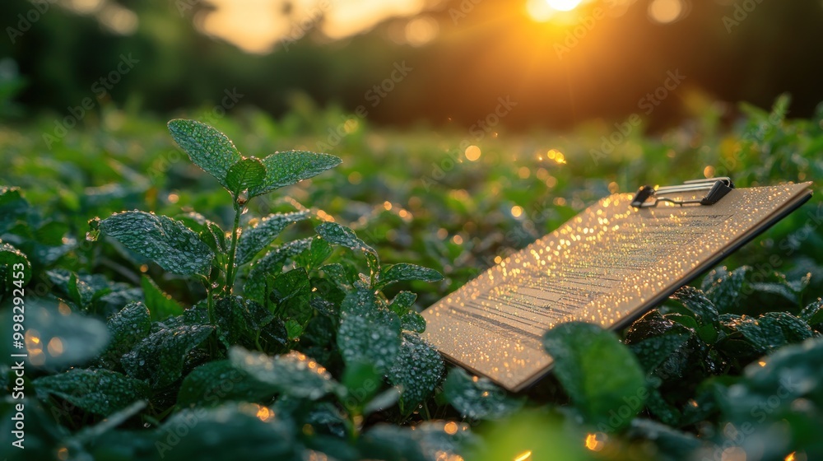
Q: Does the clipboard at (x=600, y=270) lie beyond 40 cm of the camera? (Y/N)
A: Y
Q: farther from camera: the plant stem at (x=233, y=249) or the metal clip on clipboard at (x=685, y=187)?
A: the metal clip on clipboard
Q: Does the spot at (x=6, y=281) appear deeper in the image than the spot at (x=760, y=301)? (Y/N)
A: N
